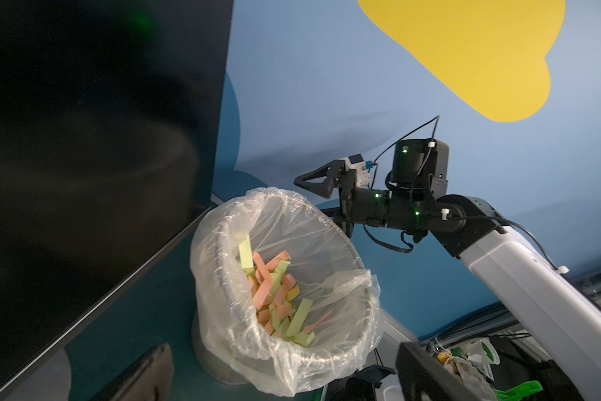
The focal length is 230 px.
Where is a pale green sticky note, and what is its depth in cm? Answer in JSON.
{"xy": [305, 306], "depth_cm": 44.9}
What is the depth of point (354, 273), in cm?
38.6
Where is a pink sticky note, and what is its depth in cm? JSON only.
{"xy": [263, 291], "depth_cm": 44.1}
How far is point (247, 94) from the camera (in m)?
0.546
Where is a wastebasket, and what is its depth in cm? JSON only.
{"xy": [287, 368], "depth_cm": 24.9}
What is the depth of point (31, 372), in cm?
18.5
